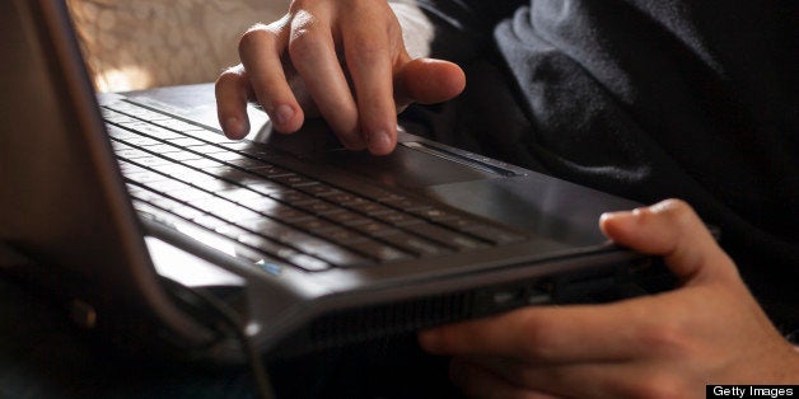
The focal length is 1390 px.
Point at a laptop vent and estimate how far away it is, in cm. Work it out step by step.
Location: (388, 319)
Edges: (309, 337), (472, 303)
Apparent span = √((472 − 309)² + (337 − 303)²) = 167 px
Physical span ≈ 8.0 cm
Distance = focal length × physical span ÷ apparent span = 1390 × 8.0 ÷ 167 = 66.6 cm
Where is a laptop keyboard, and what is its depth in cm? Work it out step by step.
Location: (277, 201)
Edges: (117, 155), (522, 239)
Apparent span = √((522 − 117)² + (239 − 155)²) = 414 px
Physical span ≈ 23.6 cm
Distance = focal length × physical span ÷ apparent span = 1390 × 23.6 ÷ 414 = 79.2 cm
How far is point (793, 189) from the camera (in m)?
0.978
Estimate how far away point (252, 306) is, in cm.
65.4
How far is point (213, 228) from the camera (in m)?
0.750
